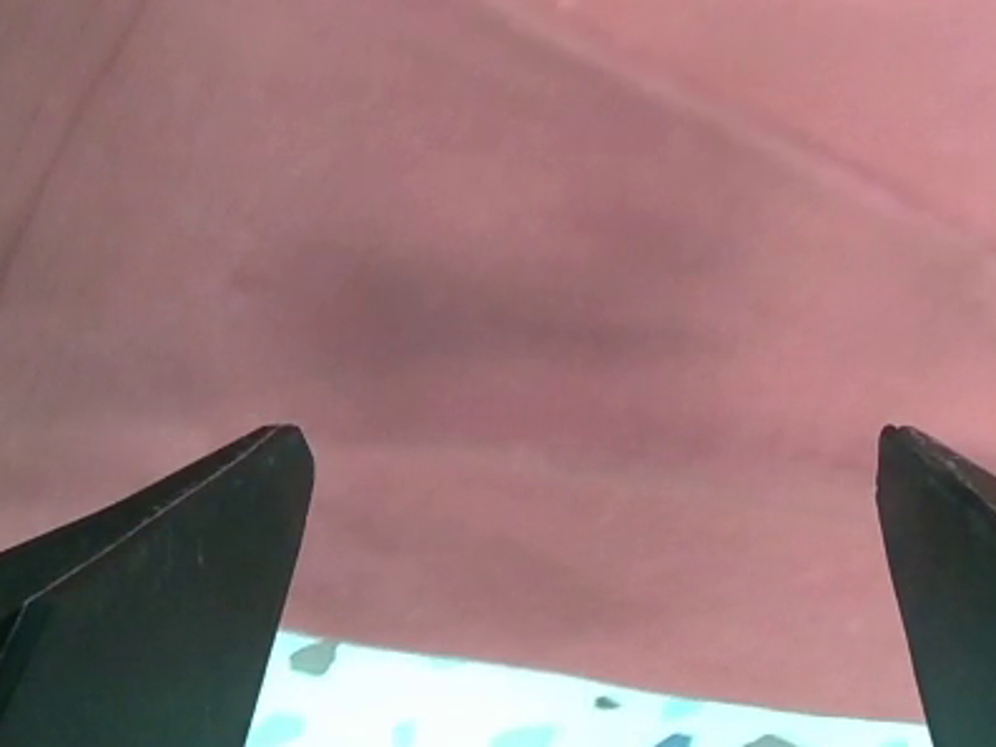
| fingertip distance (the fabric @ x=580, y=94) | 75 millimetres. |
